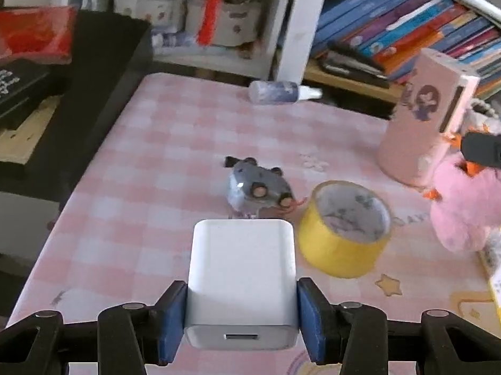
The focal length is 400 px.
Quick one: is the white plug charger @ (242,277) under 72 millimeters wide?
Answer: yep
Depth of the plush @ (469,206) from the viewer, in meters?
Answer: ~0.212 meters
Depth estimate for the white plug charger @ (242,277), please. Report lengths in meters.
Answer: ~0.137 meters
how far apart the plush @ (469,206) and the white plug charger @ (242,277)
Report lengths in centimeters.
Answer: ~15.7 centimeters
